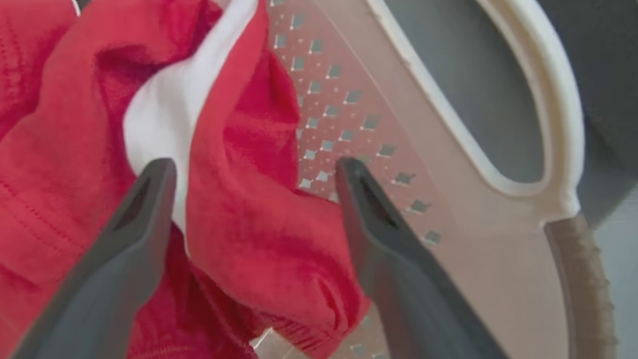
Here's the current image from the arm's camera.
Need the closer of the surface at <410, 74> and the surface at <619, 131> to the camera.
When the surface at <410, 74> and the surface at <619, 131> are compared by distance to the camera, the closer is the surface at <410, 74>.
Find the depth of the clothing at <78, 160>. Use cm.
The distance from the camera to the clothing at <78, 160> comes out to 13.1 cm.
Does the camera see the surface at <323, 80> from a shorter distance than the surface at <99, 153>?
no
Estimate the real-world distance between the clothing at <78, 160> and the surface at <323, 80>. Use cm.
Measured in 3D, the distance from the clothing at <78, 160> to the surface at <323, 80> is 9.2 cm.
